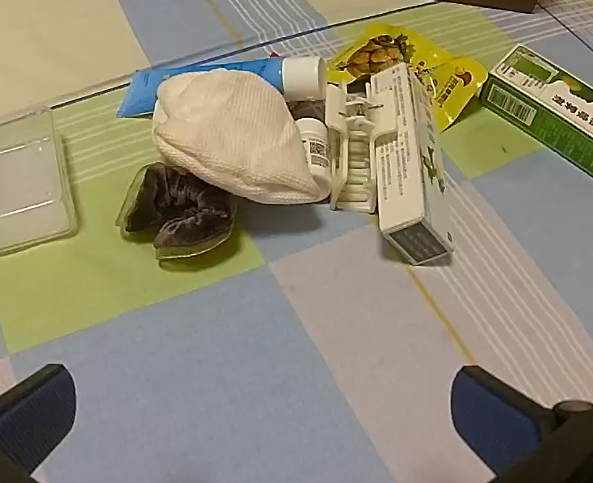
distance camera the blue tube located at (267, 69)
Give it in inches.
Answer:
14.2 inches
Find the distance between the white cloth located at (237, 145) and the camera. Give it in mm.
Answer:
302 millimeters
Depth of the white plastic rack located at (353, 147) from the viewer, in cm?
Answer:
34.6 centimeters
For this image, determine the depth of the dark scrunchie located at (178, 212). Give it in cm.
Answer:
32.1 centimeters
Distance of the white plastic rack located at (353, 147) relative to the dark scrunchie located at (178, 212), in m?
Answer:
0.107 meters
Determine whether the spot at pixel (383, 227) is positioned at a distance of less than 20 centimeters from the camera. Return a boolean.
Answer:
false
